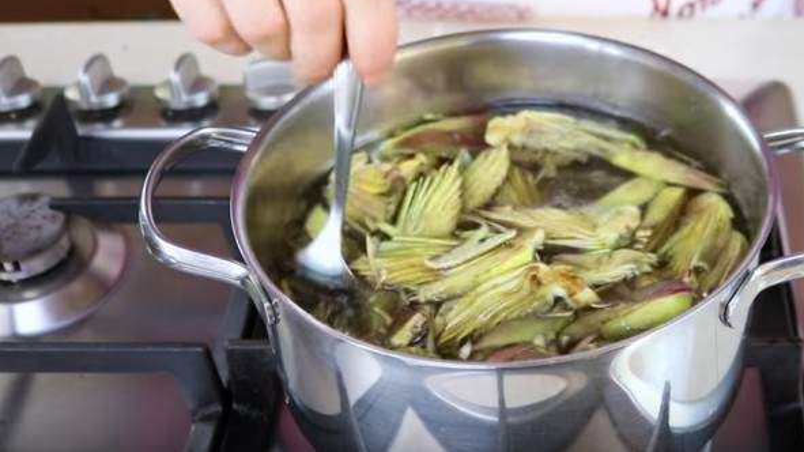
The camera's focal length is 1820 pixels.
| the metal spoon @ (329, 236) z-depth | 33.4 inches |
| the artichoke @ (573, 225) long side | 2.9 inches |
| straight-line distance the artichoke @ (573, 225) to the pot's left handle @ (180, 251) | 7.9 inches |
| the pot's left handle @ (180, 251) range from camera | 30.1 inches |
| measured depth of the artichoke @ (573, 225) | 34.4 inches |
